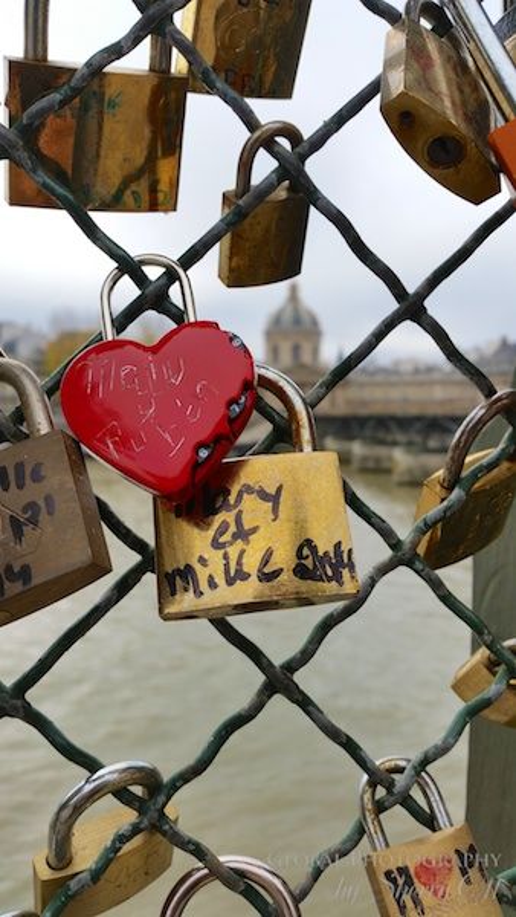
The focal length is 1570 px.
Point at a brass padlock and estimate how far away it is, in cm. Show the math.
Location: (258, 531)
Opposite edges: (173, 619), (328, 454)
Size in the image = √((328 − 173)² + (619 − 454)²) = 226 px
Physical size ≈ 5.6 cm
Distance from the camera = focal length × physical size ÷ size in the image = 1570 × 5.6 ÷ 226 = 38.9 cm
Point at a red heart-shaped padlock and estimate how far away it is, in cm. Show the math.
Location: (162, 402)
Opposite edges: (67, 421), (254, 387)
Size in the image = √((254 − 67)² + (421 − 387)²) = 190 px
Physical size ≈ 4.6 cm
Distance from the camera = focal length × physical size ÷ size in the image = 1570 × 4.6 ÷ 190 = 38.0 cm
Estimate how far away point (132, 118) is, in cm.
40.7
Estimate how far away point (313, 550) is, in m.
0.384
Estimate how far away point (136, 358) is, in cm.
38.5
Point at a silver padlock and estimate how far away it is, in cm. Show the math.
Location: (246, 871)
Opposite edges: (173, 888), (287, 885)
Size in the image = √((287 − 173)² + (888 − 885)²) = 114 px
Physical size ≈ 3.1 cm
Distance from the camera = focal length × physical size ÷ size in the image = 1570 × 3.1 ÷ 114 = 42.7 cm
